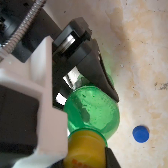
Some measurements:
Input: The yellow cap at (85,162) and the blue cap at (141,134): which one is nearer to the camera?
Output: The yellow cap, I think.
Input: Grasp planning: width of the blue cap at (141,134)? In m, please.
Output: Close to 0.035 meters.
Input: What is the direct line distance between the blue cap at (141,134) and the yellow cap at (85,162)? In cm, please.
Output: It's about 22.6 centimeters.
